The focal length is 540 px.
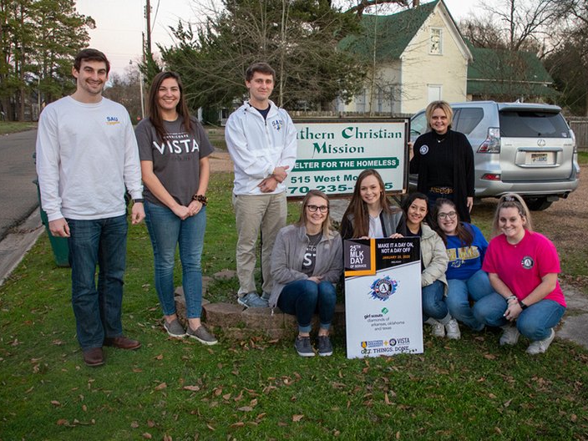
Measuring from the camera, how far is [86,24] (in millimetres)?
63978

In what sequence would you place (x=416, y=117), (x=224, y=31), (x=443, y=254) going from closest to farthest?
(x=443, y=254), (x=416, y=117), (x=224, y=31)

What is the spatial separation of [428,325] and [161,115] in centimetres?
269

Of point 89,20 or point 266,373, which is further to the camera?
point 89,20

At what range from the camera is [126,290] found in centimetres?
556

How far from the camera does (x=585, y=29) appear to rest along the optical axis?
34.4 m

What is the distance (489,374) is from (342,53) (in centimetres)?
1763

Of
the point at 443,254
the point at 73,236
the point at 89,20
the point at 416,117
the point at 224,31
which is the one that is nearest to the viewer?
the point at 73,236

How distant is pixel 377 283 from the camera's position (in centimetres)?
410

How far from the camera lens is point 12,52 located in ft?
191

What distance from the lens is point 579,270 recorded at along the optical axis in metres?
6.23

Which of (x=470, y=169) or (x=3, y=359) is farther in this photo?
(x=470, y=169)

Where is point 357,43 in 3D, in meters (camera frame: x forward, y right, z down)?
(22.15, 2.61, -7.20)

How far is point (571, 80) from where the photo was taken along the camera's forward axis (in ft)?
125

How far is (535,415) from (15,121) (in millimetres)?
70772

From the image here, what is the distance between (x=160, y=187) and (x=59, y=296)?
224cm

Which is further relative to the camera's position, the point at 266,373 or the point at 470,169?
the point at 470,169

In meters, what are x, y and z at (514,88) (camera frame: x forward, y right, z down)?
(28.19, 11.50, -6.84)

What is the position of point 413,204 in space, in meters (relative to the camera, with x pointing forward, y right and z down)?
(4.38, 0.96, -0.13)

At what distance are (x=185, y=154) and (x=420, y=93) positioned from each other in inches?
1223

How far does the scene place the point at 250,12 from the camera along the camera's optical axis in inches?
714

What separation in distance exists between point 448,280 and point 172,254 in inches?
87.6

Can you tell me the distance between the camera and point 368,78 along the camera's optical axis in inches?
849
